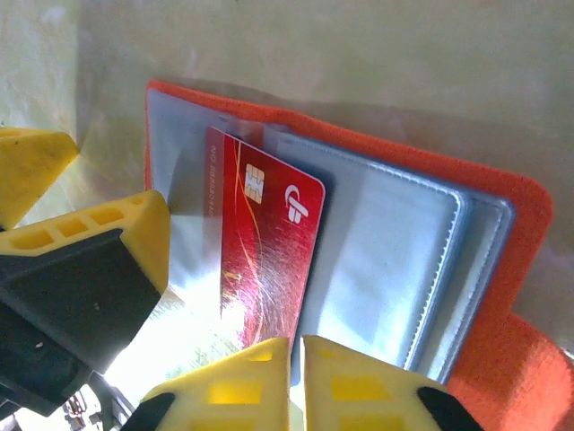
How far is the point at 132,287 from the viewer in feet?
0.409

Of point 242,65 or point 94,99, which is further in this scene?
point 94,99

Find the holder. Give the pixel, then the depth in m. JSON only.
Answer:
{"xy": [395, 251], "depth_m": 0.092}

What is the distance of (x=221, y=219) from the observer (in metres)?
0.133

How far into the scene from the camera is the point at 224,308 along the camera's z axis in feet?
0.492

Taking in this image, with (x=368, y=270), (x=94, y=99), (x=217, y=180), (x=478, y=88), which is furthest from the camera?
(x=94, y=99)

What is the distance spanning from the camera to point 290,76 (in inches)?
4.15

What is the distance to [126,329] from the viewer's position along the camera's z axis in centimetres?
12.9

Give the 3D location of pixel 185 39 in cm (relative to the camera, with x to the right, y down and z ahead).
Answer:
(-3.8, -6.5, 12.8)

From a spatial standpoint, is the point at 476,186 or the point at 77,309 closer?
the point at 476,186

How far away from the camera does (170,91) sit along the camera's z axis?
0.138 meters

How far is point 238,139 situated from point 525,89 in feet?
0.264

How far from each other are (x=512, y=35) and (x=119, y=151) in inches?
6.73

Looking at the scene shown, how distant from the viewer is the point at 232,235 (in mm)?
131

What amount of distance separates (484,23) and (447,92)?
1.5 cm

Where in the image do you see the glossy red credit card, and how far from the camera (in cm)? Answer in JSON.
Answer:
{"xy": [262, 238], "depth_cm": 12.0}

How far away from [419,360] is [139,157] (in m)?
0.148

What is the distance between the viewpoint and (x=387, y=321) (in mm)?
99

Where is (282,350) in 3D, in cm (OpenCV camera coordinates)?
(-0.2, 3.1, 8.1)
